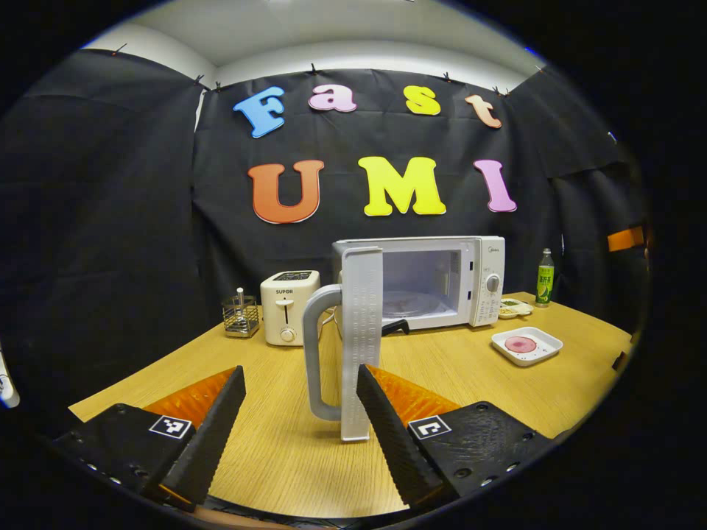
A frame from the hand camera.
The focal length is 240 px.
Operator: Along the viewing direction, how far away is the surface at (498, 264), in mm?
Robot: 474 millimeters
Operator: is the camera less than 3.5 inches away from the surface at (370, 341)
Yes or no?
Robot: No
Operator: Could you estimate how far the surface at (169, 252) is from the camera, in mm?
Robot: 642 millimeters
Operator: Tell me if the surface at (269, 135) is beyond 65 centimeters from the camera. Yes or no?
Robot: Yes
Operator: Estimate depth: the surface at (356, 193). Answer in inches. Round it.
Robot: 35 inches
